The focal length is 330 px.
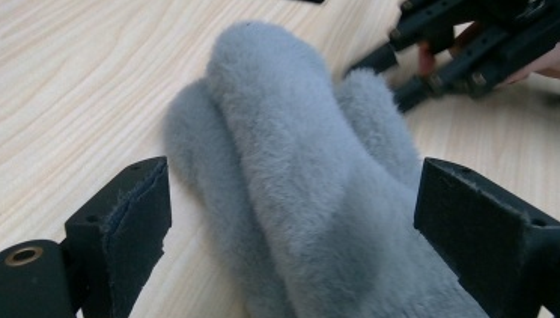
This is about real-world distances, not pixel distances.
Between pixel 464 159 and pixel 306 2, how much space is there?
0.655 ft

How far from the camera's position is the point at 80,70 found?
218mm

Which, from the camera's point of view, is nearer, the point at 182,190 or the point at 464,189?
the point at 464,189

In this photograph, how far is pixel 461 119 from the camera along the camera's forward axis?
272 mm

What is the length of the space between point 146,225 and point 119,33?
216mm

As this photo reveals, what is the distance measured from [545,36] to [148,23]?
0.872ft

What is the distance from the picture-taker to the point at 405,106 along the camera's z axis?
21.8 cm

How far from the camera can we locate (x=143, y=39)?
24.6cm

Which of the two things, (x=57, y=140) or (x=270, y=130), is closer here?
(x=270, y=130)

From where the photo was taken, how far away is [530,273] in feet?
0.22

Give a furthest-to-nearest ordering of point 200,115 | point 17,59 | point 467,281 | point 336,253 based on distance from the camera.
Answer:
point 17,59 → point 200,115 → point 336,253 → point 467,281

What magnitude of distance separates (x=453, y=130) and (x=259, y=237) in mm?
191

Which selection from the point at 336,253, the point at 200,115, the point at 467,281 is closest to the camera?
the point at 467,281

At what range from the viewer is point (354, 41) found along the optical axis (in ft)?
0.98

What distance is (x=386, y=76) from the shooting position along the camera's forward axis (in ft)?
0.92

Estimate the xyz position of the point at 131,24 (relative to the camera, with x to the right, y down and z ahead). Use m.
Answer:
(-0.118, -0.106, 0.251)

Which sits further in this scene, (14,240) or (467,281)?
(14,240)

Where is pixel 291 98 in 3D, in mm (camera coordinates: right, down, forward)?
(5, -28, 150)

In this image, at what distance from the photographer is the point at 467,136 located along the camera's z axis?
0.26 meters

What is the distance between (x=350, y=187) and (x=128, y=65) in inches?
7.48

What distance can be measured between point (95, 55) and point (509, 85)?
0.35m

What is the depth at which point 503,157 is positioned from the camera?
25.8 centimetres

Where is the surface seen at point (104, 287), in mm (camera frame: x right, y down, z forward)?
(-36, 26, 66)
